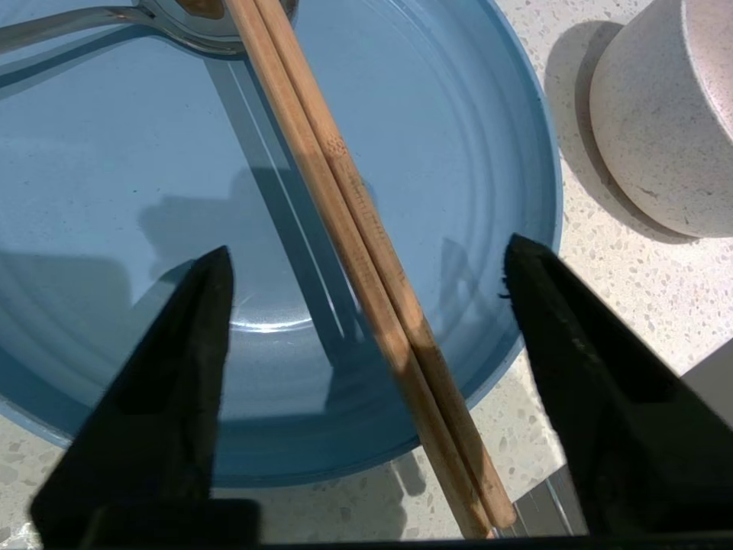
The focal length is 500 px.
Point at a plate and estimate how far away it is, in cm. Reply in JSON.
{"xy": [40, 252], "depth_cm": 12.9}
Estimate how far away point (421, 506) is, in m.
0.15
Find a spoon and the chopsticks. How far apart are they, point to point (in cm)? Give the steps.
Spoon: at (1, 41), depth ≈ 12.8 cm
Chopsticks: at (376, 306), depth ≈ 12.6 cm
Gap in the image plane ≈ 11.9 cm
Depth gap = 12.8 - 12.6 = 0.2 cm
Distance = sqrt(gap in the image plane^2 + depth gap^2) = sqrt(11.9^2 + 0.2^2) = 11.9 cm
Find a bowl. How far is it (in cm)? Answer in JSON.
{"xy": [711, 129], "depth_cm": 17.2}
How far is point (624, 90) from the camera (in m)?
0.19
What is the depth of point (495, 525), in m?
0.12
